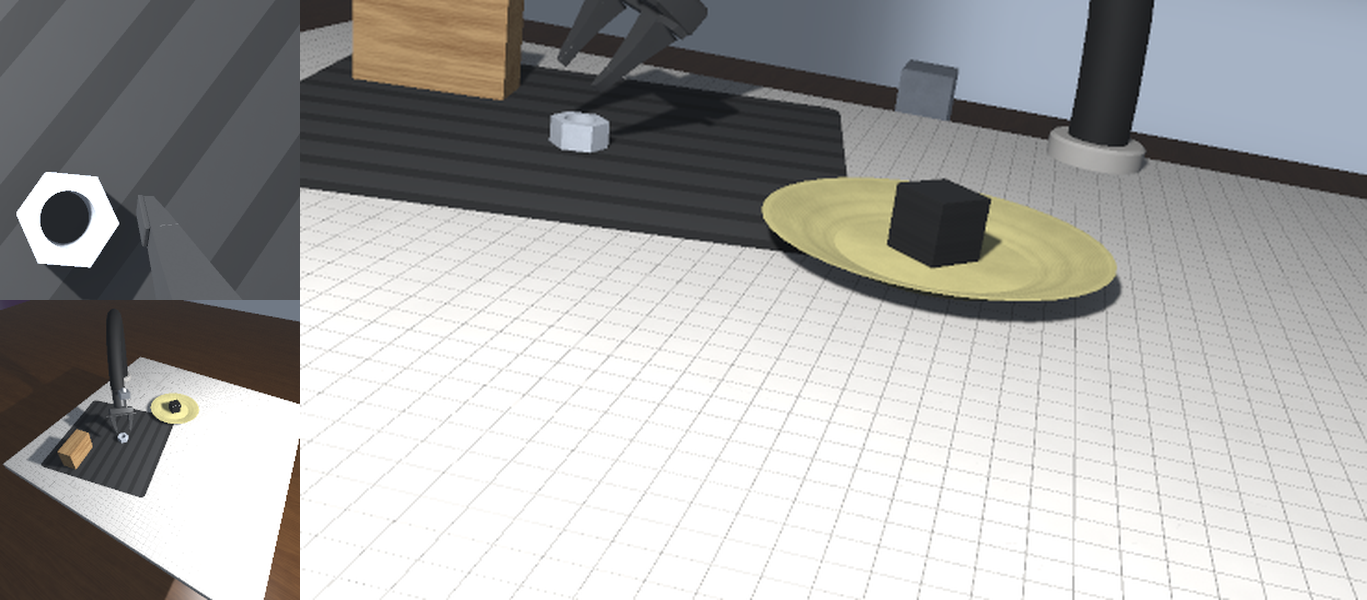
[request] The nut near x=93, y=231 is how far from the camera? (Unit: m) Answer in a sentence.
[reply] The distance from the camera to the nut near x=93, y=231 comes out to 0.199 m.
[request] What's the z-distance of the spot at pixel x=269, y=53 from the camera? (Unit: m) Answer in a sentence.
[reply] In this image, the depth of the spot at pixel x=269, y=53 is roughly 0.254 m.
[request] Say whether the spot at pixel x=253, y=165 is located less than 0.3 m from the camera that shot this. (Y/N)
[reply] Y.
